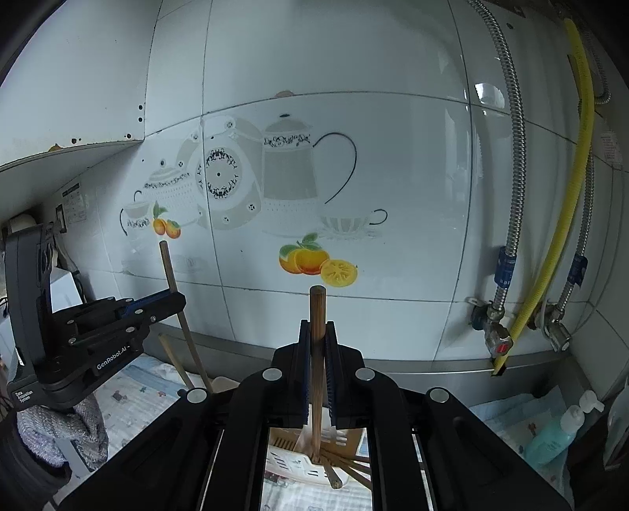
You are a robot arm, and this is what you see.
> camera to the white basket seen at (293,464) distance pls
21.4 cm
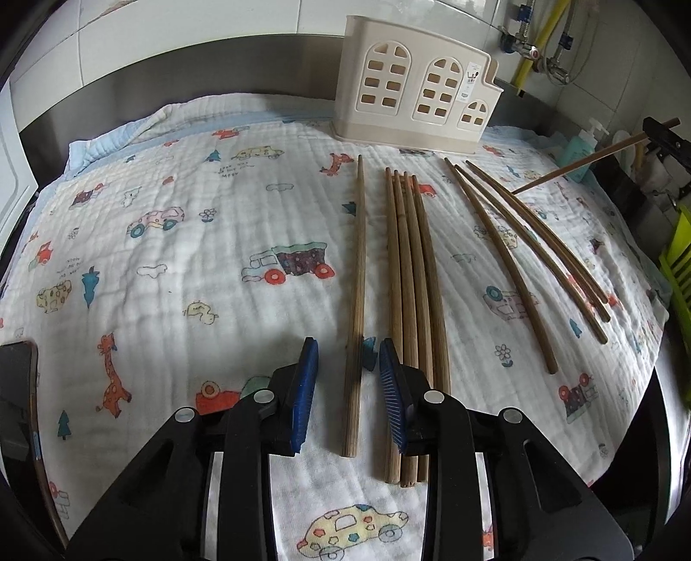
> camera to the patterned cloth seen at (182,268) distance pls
14.1 cm
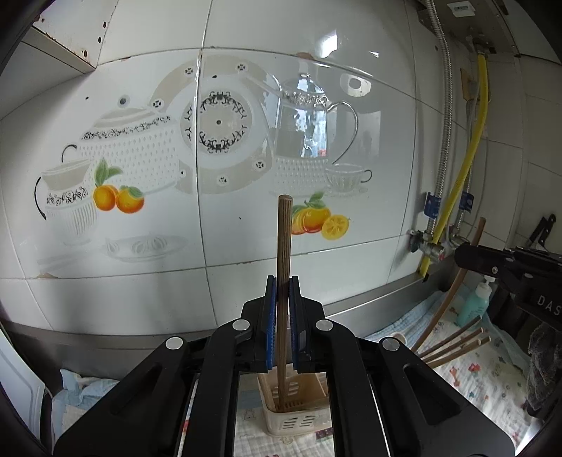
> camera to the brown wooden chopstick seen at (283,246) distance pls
11.2 cm
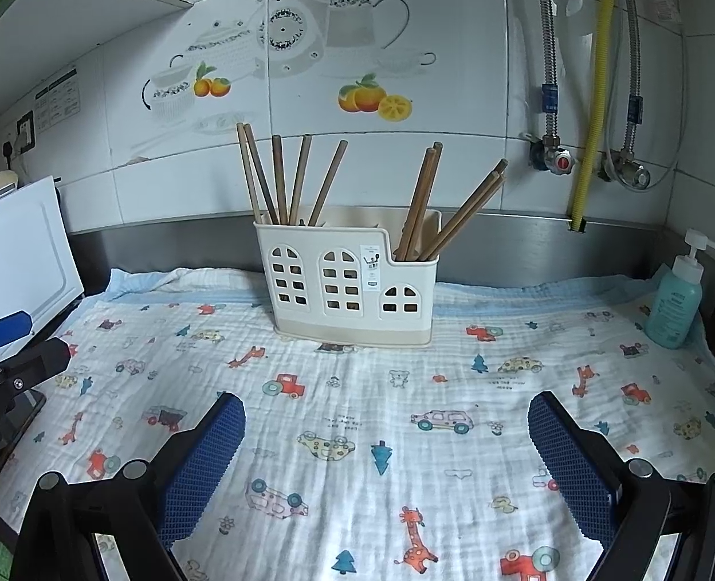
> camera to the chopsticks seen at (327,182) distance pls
31.6 cm
